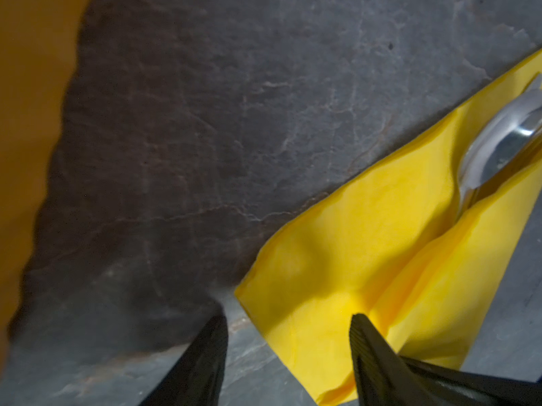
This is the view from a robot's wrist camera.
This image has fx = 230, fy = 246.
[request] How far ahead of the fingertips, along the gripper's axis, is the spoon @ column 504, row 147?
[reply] Counting only the direction the gripper points, the spoon @ column 504, row 147 is ahead of the jaw tips by 1.7 in.
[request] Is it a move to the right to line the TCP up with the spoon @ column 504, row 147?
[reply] yes
